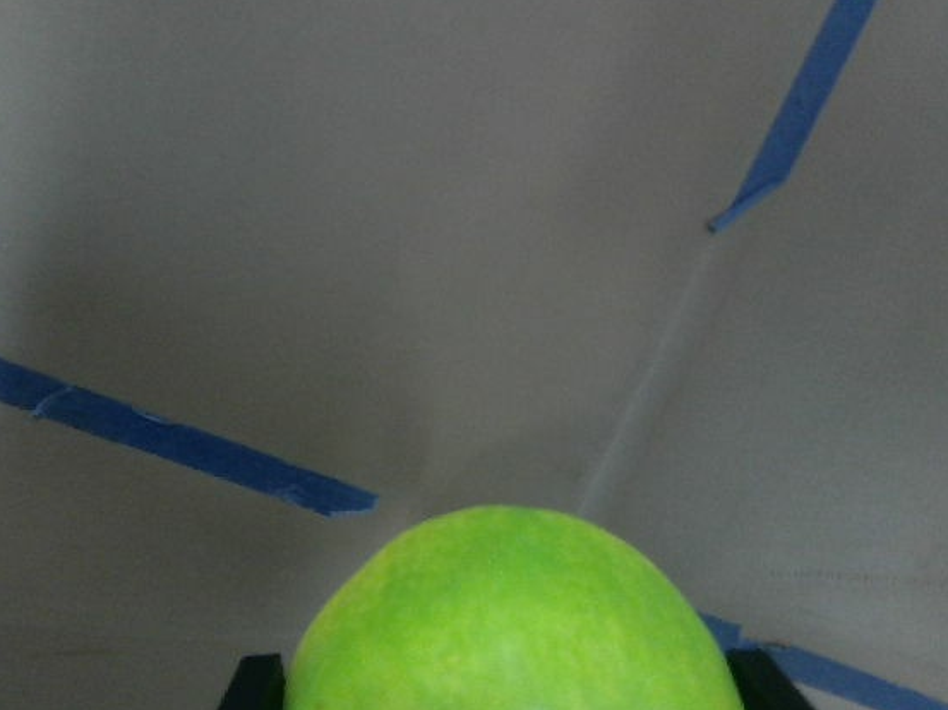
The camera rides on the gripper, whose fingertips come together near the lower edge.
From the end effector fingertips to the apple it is 29 millimetres.
